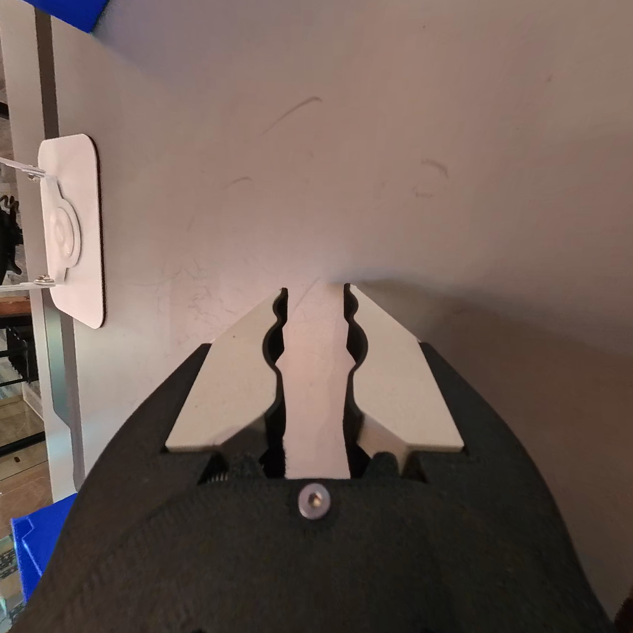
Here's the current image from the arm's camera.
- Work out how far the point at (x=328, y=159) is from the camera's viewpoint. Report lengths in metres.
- About 0.157 metres.
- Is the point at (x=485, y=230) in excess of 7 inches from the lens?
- No.
